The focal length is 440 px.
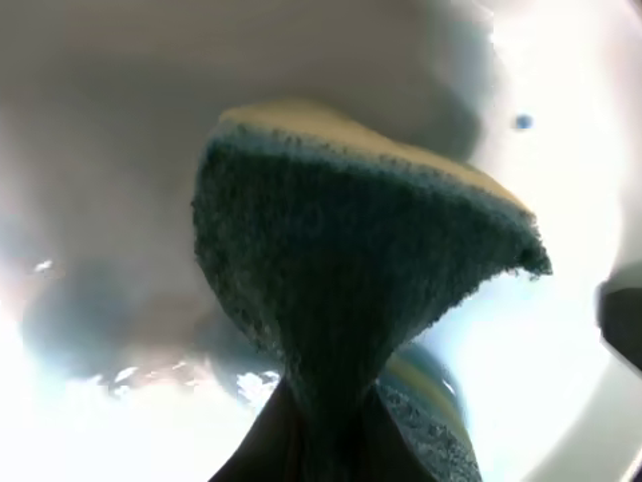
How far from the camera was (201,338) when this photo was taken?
0.317 feet

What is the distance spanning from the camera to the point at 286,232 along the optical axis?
0.230ft

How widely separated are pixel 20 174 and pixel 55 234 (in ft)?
0.041

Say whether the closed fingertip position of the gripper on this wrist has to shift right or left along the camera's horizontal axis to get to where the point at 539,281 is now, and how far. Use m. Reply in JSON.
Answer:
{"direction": "right", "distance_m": 0.055}

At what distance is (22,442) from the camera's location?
9.7 cm

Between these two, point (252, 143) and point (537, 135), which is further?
point (537, 135)

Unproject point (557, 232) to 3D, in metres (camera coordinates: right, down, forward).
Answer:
(0.058, -0.002, 0.105)

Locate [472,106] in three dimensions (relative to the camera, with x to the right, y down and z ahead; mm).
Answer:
(32, -28, 91)

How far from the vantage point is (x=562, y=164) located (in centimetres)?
9.9

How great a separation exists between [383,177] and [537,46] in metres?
0.050

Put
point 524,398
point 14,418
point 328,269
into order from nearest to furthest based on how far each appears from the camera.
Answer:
1. point 328,269
2. point 14,418
3. point 524,398

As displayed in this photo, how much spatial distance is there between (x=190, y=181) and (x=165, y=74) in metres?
0.020

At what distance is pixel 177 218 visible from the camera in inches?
3.46

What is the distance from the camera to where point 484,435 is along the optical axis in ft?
0.391

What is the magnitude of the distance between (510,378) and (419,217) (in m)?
0.069

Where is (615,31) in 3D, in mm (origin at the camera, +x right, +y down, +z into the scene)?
(62, -44, 90)

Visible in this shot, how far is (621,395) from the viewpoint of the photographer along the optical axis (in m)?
0.124

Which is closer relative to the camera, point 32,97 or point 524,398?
point 32,97

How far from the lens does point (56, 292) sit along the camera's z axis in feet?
0.289

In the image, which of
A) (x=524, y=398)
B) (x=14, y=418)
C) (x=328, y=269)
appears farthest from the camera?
(x=524, y=398)

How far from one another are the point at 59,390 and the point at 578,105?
0.130 metres

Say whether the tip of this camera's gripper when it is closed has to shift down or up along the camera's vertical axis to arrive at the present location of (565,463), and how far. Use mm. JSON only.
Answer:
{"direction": "down", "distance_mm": 33}

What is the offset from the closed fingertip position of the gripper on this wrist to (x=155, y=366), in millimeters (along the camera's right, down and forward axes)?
(-37, -6, 1)

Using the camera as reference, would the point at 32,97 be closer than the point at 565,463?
Yes

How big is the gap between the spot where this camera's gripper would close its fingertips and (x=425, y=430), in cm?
2.9

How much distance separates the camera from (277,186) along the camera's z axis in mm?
70

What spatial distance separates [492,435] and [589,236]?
60 millimetres
